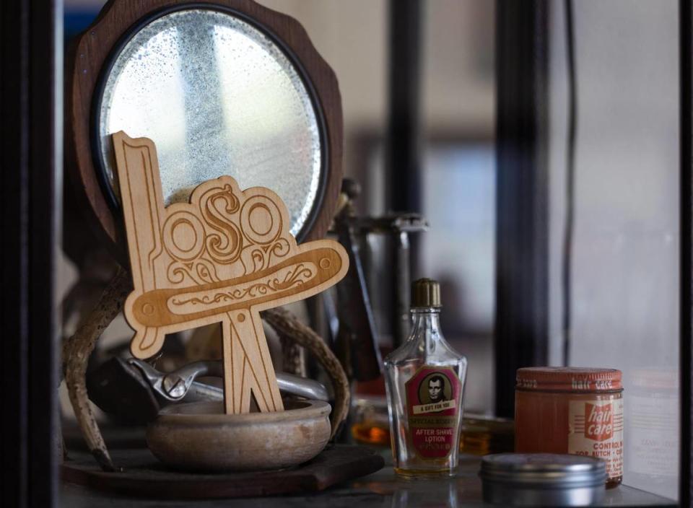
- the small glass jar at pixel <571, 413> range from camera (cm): 80.3
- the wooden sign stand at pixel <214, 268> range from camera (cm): 79.7
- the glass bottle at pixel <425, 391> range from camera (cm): 83.2
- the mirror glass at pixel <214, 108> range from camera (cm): 84.8
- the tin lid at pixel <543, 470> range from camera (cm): 73.4
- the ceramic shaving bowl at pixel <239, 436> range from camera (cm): 76.7
